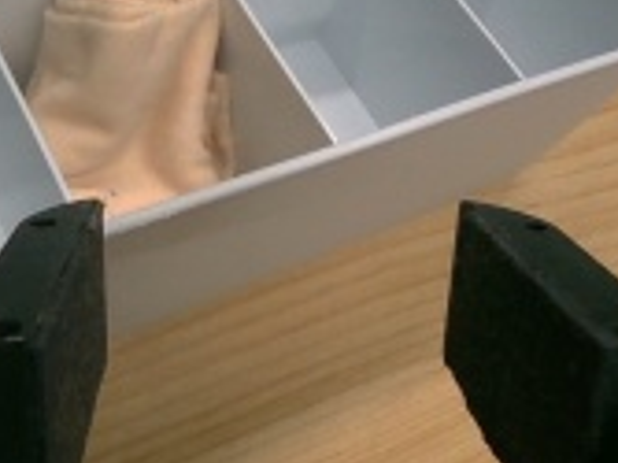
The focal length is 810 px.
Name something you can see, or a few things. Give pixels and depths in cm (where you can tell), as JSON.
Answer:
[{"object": "pale peach folded cloth", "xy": [135, 90], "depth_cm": 17.5}, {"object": "white plastic divider tray", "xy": [605, 53]}]

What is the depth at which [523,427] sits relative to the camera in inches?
3.42

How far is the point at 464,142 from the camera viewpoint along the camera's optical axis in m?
0.192

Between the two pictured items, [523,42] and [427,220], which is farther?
[523,42]

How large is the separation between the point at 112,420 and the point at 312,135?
0.082m

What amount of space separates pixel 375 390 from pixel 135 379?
2.55 inches

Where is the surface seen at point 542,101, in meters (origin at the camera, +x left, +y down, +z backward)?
(-0.053, -0.030, -0.195)

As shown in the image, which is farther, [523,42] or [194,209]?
[523,42]

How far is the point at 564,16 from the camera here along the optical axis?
0.262 m

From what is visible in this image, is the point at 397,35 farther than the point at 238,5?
Yes

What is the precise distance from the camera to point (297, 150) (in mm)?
191

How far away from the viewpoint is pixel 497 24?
285 millimetres

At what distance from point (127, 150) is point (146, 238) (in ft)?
0.184

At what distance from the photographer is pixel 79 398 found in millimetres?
83

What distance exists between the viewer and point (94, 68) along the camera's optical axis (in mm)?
172

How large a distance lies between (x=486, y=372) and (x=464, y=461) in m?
0.133

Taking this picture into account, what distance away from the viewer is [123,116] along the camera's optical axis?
0.177 m

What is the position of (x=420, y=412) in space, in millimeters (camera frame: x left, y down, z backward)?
(-29, 48, -221)
